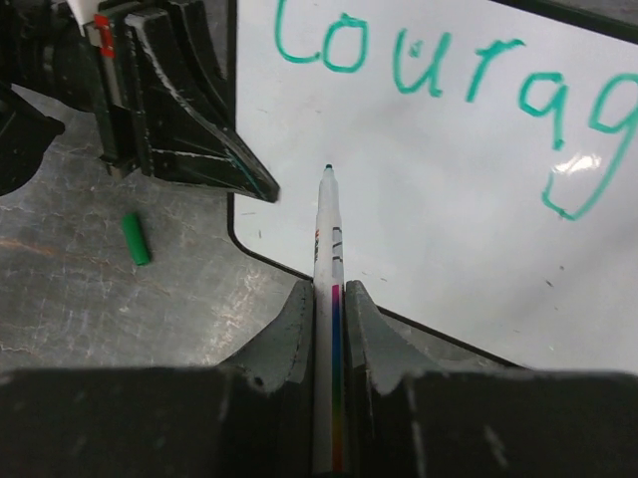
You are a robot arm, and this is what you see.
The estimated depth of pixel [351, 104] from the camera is 8 in.
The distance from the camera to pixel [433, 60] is 7 in.
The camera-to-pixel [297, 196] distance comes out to 11 in.
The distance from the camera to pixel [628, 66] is 6 in.
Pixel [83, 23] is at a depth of 8 in.
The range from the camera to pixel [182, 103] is 9 in.
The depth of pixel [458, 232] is 9 in.
